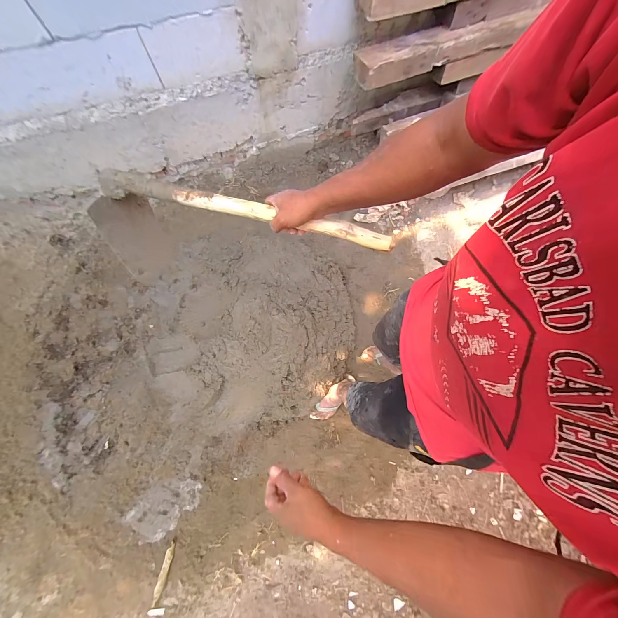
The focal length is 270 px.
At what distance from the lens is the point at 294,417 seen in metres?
1.218

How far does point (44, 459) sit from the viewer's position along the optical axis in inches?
46.67

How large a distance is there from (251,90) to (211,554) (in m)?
1.916

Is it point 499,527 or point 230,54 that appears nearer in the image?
point 230,54

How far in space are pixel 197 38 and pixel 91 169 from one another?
74.1cm

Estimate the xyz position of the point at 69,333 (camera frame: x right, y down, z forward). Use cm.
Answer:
(-114.4, 11.9, 129.0)

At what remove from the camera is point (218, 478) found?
1.162 meters

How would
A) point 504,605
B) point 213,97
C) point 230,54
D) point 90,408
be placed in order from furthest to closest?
1. point 90,408
2. point 213,97
3. point 230,54
4. point 504,605

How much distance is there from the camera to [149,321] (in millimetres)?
1331

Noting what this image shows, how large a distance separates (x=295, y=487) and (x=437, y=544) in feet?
0.698

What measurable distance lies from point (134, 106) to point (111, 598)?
75.62 inches

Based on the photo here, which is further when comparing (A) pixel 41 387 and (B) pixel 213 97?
(A) pixel 41 387

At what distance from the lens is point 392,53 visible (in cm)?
103.8

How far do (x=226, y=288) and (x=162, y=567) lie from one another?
1.146 m

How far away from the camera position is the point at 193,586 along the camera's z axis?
1072 millimetres

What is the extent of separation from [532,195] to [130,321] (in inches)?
60.53

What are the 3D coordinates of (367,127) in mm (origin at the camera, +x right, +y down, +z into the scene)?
(296, -916, 1361)

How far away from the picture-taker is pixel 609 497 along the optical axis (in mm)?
182

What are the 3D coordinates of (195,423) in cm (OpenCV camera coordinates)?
(-51.9, 52.1, 123.2)

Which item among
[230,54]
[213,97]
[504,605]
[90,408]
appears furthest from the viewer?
[90,408]

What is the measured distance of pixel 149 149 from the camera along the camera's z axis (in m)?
1.222

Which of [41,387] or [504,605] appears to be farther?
[41,387]

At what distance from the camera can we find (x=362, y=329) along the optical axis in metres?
1.329
